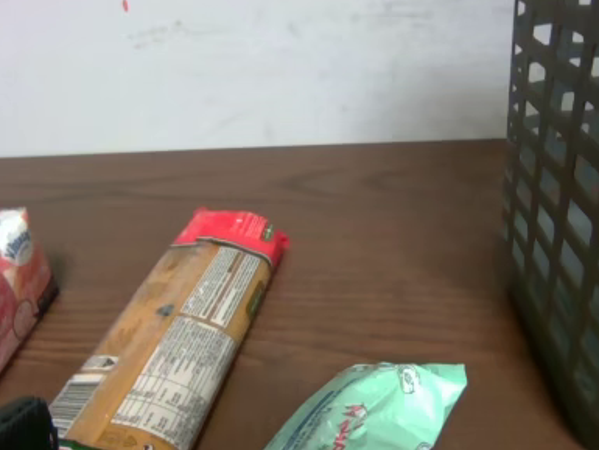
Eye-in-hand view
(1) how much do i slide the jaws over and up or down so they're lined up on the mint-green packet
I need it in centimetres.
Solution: 2.6 cm right, 10.4 cm down
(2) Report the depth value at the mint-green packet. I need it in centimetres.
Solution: 22.4 cm
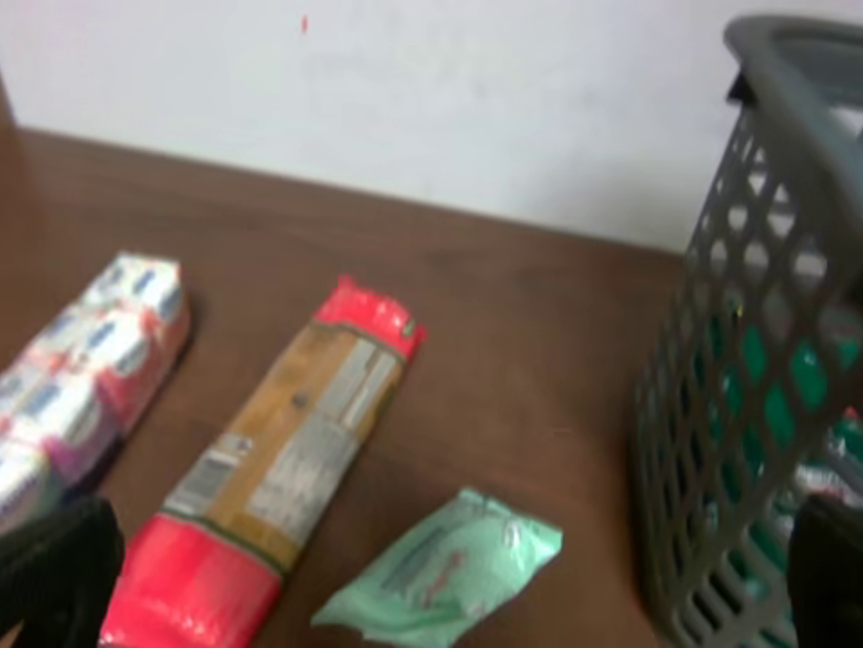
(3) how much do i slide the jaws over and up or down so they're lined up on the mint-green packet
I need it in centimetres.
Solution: 3.4 cm right, 17.9 cm down
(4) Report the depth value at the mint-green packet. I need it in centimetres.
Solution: 31.1 cm
